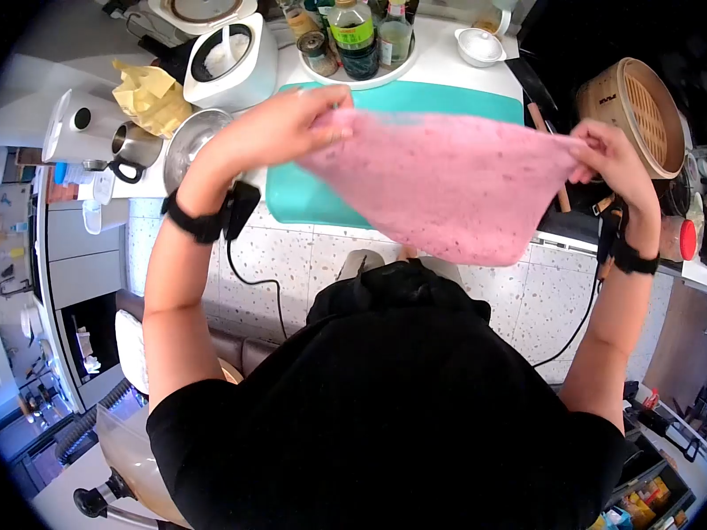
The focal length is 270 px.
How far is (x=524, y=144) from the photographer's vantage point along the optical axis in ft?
0.83

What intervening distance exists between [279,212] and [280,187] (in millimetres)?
62

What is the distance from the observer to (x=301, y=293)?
1511mm

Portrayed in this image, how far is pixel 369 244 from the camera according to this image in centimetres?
140.8

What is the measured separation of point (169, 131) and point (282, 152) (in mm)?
656

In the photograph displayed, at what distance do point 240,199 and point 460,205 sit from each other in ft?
1.03

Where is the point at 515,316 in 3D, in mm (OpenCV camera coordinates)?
(946, 307, 1370)

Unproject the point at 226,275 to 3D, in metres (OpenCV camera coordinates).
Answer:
(-0.806, 0.065, 1.584)

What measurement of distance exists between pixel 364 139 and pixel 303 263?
1.24m

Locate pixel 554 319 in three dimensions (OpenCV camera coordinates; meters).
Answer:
(1.269, 0.348, 1.356)

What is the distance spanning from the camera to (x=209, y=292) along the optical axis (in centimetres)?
162.1

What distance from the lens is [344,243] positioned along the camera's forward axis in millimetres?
1423

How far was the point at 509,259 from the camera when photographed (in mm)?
409

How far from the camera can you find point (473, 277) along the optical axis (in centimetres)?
134.8

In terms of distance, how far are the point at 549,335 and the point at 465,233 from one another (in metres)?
1.50

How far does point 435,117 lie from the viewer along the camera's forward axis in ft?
0.86

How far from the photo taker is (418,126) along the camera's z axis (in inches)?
10.53
